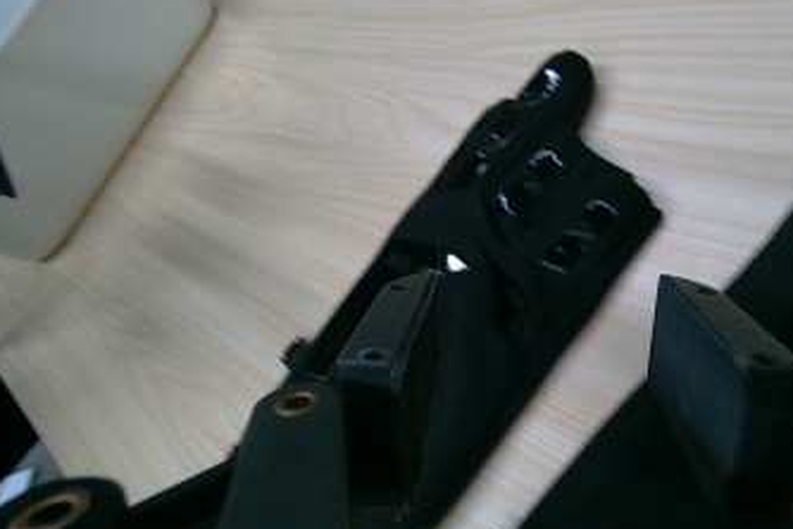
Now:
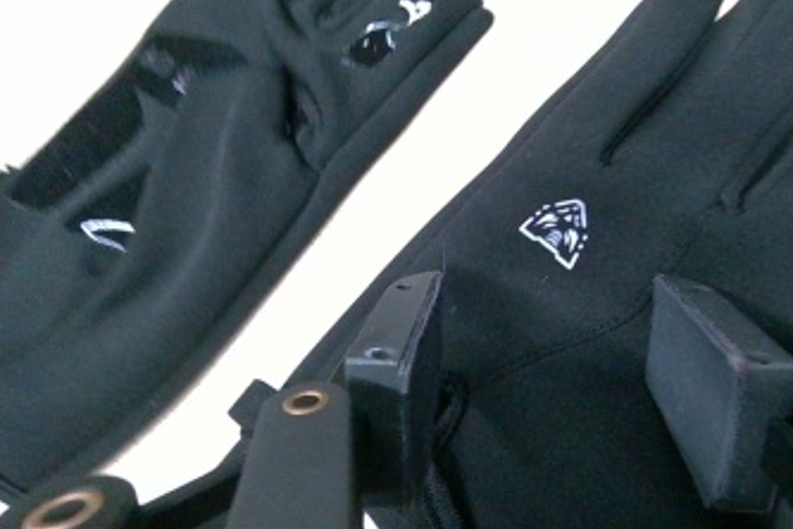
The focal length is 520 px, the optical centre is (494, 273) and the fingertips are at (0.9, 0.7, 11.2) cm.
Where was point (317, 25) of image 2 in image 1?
[520, 234]
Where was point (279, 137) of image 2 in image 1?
[496, 327]
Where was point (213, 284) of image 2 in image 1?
[454, 450]
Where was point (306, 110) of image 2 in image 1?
[515, 305]
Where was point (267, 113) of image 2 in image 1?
[486, 307]
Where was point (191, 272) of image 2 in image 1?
[438, 440]
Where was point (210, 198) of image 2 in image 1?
[448, 377]
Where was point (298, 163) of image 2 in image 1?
[511, 349]
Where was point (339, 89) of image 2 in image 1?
[540, 287]
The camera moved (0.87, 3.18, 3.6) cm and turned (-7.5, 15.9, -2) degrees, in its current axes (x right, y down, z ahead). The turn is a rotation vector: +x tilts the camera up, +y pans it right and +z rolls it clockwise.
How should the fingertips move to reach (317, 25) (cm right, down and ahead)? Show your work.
Match in image 1: (520, 234)
Lens distortion: small
Corrected for the turn = (520, 234) rotated by (7.5, -15.9, 2) degrees = (375, 161)
Shift in y = 161 - 25 = 136 px
Pixels from centre = 161 - 273 = -112 px
Depth = (focal length * move down - pixels from centre * move ahead) / shift = (520 * 3.18 - (-112) * 3.6) / 136 = (1653.6 - (-403.2)) / 136 = 2056.8 / 136 = 15.1 cm
Right of the camera = (x - centre x) * depth / focal length = (317 - 494) * 15.1 / 520 = -5.1 cm
Down from the camera = (y - centre y) * depth / focal length = (25 - 273) * 15.1 / 520 = -7.2 cm
From the fingertips = (right, down, depth) - fingertips = (-5.1, -7.2, 15.1) - (0.9, 0.7, 11.2) = (-6.0, -7.9, 3.9) cm
Between the fingers? no
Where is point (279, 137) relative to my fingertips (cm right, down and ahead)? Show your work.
Match in image 1: (496, 327)
Lens distortion: small
Corrected for the turn = (496, 327) rotated by (7.5, -15.9, 2) degrees = (347, 257)
Shift in y = 257 - 137 = 120 px
Pixels from centre = 257 - 273 = -16 px
Depth = (focal length * move down - pixels from centre * move ahead) / shift = (520 * 3.18 - (-16) * 3.6) / 120 = (1653.6 - (-57.6)) / 120 = 1711.2 / 120 = 14.3 cm
Right of the camera = (x - centre x) * depth / focal length = (279 - 494) * 14.3 / 520 = -5.9 cm
Down from the camera = (y - centre y) * depth / focal length = (137 - 273) * 14.3 / 520 = -3.7 cm
From the fingertips = (right, down, depth) - fingertips = (-5.9, -3.7, 14.3) - (0.9, 0.7, 11.2) = (-6.8, -4.4, 3.1) cm
Between the fingers? no
